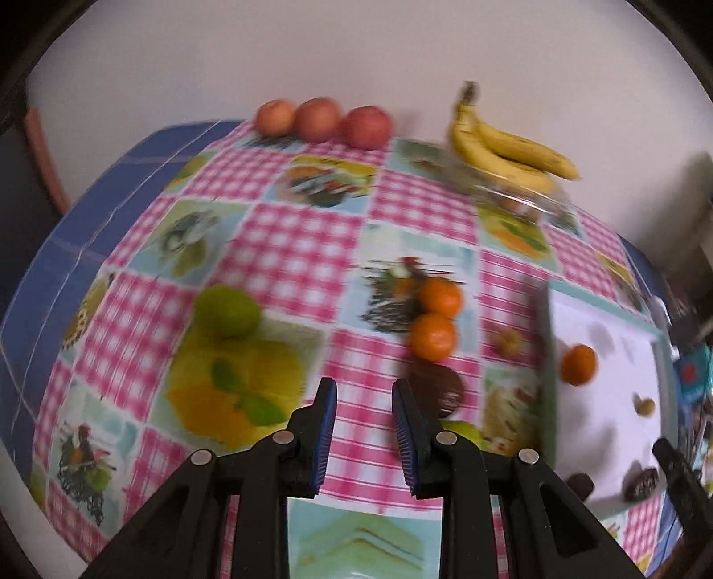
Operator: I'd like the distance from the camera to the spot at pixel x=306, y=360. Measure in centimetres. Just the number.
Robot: 19.7
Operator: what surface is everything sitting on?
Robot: A table covered with a pink checked, fruit-patterned cloth with a blue border.
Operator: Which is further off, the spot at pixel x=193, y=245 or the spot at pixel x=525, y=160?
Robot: spot at pixel x=525, y=160
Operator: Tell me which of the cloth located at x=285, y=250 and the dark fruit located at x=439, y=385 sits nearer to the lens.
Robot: dark fruit
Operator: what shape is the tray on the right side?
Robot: It's roughly rectangular with a raised rim.
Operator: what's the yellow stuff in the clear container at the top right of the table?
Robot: a bunch of bananas
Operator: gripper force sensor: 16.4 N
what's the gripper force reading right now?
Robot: The gripper force reads 16.4 N.
